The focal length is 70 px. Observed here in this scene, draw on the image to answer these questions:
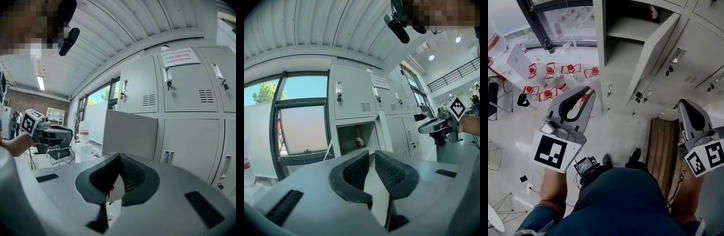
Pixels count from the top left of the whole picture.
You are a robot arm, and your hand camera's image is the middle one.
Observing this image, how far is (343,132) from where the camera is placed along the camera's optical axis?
0.739 m

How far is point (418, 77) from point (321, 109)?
7.108 metres

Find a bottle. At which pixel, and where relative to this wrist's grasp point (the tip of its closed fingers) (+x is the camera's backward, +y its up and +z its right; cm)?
(359,140), offset (-57.4, -17.6, -5.1)

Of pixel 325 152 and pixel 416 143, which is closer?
pixel 416 143

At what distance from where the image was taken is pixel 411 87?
2718mm

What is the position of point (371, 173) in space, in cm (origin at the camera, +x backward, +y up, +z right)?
(-37.0, -35.2, 5.0)

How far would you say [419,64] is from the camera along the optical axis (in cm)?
347.7

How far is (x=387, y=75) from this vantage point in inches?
63.59

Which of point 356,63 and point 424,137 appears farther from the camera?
point 356,63

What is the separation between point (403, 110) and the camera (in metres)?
0.673

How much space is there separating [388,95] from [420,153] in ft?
2.615

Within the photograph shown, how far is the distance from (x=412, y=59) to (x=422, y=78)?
2.233 m

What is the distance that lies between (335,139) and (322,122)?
89.1cm

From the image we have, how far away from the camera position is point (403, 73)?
2079 millimetres

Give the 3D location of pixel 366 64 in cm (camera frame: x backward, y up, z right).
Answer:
(-138.7, 124.1, 7.0)

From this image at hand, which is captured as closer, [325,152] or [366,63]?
[325,152]

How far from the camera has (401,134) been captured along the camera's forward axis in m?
0.558

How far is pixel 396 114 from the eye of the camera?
604 millimetres
